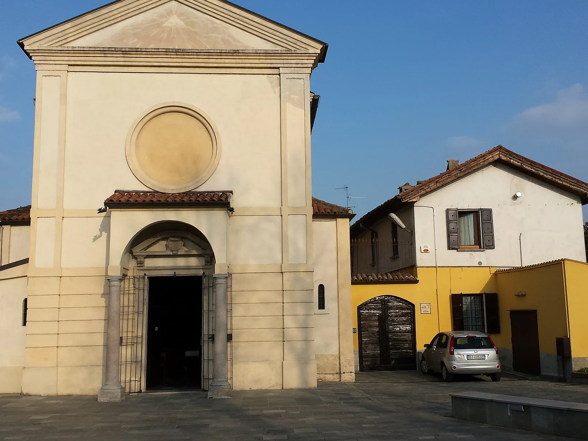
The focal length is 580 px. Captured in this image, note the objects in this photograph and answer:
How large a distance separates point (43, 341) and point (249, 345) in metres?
5.16

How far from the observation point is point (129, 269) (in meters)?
15.2

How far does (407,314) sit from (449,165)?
792 centimetres

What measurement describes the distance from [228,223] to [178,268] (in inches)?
72.0

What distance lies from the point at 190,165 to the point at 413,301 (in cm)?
930

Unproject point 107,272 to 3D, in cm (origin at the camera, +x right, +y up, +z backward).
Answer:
(-462, -129, -1439)

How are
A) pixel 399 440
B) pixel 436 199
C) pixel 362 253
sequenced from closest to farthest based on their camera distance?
pixel 399 440, pixel 436 199, pixel 362 253

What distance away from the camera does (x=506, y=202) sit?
21.5 metres

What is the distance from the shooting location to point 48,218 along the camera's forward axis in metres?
15.1

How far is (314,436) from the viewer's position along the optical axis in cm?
980

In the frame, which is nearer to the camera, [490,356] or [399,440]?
[399,440]

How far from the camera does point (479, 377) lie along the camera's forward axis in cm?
1853

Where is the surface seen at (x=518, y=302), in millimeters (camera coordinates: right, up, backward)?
(7400, -2705, -19305)

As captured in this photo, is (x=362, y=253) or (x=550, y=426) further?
(x=362, y=253)

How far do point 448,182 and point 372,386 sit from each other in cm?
846

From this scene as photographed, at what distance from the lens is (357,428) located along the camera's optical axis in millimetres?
10317

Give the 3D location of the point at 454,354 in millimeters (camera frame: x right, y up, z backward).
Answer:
(4677, -3883, -17018)

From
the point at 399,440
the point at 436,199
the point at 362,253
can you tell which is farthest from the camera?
the point at 362,253

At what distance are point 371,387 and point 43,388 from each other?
334 inches

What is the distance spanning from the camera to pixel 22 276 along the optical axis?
1556cm

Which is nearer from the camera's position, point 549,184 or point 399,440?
point 399,440

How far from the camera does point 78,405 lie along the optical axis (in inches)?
526

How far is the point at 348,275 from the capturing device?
56.3ft
